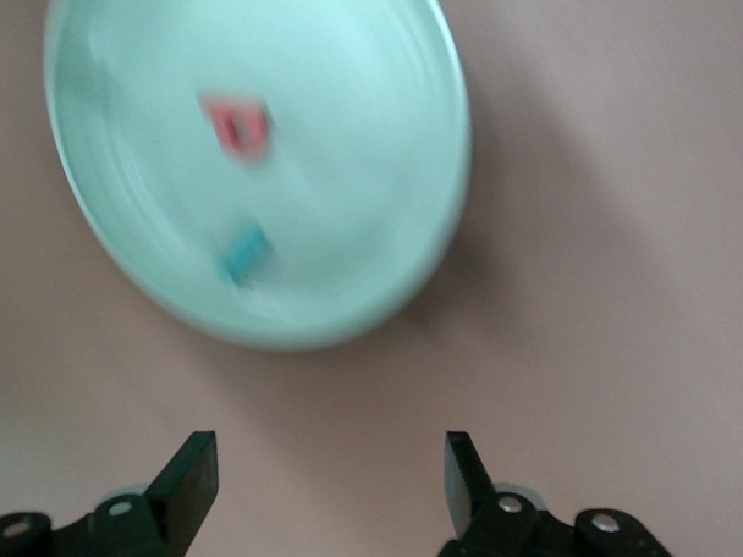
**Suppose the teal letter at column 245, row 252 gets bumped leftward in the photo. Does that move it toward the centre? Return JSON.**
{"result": "no"}

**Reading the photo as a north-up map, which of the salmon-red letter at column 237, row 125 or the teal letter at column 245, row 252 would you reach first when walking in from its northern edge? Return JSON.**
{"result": "the salmon-red letter"}

